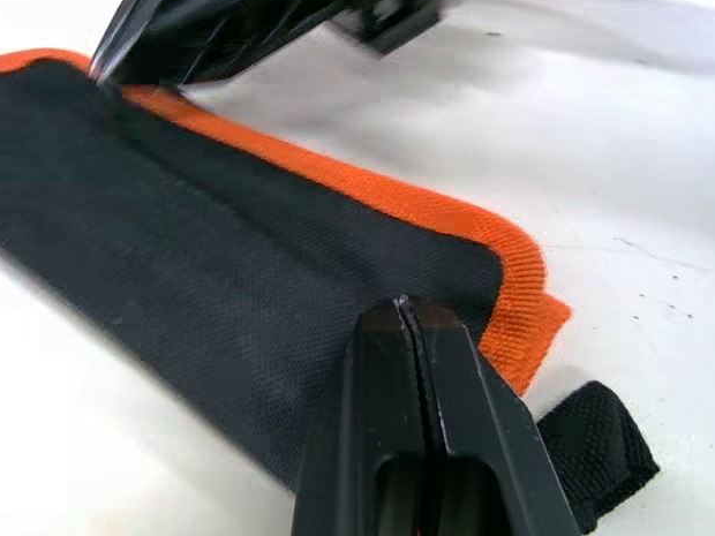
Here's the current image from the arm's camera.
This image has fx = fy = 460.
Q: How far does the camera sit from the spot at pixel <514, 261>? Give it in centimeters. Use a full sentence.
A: The spot at pixel <514, 261> is at a depth of 10.3 centimeters.
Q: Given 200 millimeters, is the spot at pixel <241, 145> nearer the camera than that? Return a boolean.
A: true
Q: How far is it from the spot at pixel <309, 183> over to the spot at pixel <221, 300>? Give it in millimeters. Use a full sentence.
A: The distance separating the spot at pixel <309, 183> and the spot at pixel <221, 300> is roughly 41 millimeters.
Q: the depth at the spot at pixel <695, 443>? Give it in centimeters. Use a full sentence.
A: The spot at pixel <695, 443> has a depth from the camera of 9.5 centimeters.
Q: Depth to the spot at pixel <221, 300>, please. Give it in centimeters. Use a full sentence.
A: Along the camera's viewing axis, the spot at pixel <221, 300> is 10.0 centimeters out.
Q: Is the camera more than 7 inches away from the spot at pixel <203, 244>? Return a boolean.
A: false
